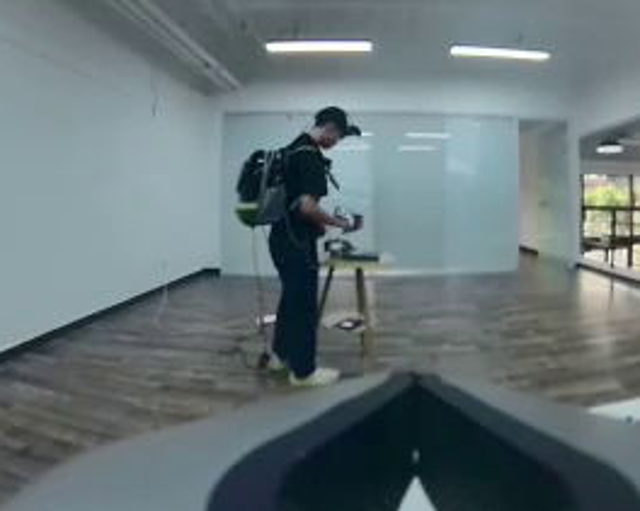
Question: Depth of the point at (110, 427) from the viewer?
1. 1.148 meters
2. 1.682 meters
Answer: 2. 1.682 meters

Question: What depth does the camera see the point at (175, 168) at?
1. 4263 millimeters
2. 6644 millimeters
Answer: 1. 4263 millimeters

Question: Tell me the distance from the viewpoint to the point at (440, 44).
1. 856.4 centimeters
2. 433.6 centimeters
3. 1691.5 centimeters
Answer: 2. 433.6 centimeters

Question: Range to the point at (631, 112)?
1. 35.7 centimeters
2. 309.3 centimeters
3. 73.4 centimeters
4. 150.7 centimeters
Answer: 2. 309.3 centimeters

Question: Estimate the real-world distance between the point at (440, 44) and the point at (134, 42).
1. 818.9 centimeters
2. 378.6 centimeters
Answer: 2. 378.6 centimeters

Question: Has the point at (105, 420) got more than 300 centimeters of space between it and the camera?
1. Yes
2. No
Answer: 2. No

